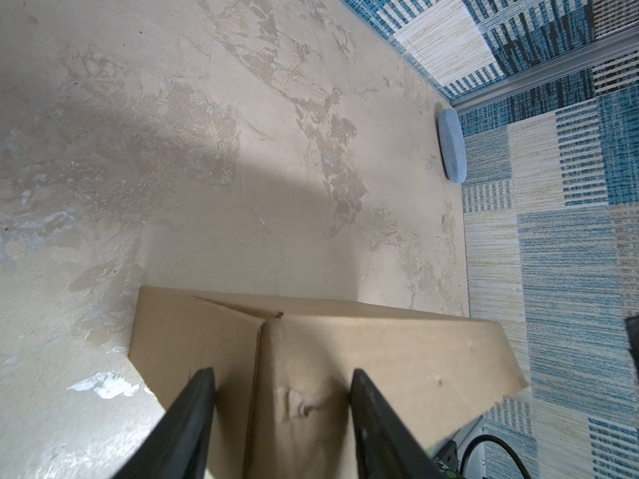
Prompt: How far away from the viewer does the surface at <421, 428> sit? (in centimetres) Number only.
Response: 12.8

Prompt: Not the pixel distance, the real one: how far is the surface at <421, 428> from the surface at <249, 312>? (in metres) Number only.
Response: 0.093

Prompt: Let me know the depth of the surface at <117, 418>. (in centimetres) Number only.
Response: 17.6

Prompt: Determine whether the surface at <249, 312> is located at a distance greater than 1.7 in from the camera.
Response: yes

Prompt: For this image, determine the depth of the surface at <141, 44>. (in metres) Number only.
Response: 0.197

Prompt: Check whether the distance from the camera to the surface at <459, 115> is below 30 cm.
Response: no

